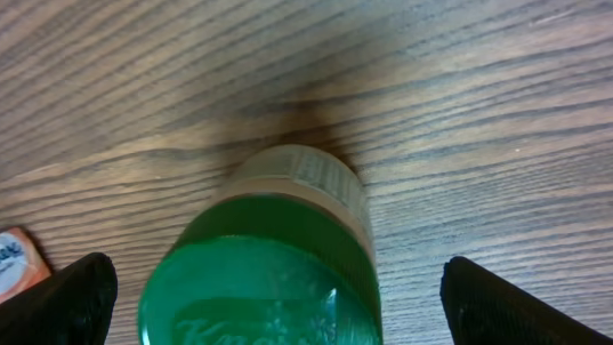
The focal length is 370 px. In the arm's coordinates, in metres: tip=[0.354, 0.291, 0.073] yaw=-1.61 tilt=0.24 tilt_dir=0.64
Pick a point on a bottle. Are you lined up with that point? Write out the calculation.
Bottle: at (263, 281)
Spot straight below the gripper: (280, 273)
Gap right in the picture ≈ -0.003 m
Gap up in the picture ≈ 0.004 m
Picture right, in the arm's axes = (cos(yaw), sin(yaw)) = (cos(-1.61), sin(-1.61)) = (-0.039, -0.999)
Picture up, in the arm's axes = (-sin(yaw), cos(yaw)) = (0.999, -0.039)
Move = gap right × picture right + gap up × picture up = -0.003 × (-0.039, -0.999) + 0.004 × (0.999, -0.039) = (0.004, 0.003) m
Goal = tip + move = (0.354, 0.291) + (0.004, 0.003) = (0.358, 0.294) m
Length of the move = √(0.004² + 0.003²) = 0.005 m
Lined up (within 0.02 m)? 0.005 < 0.02, so yes
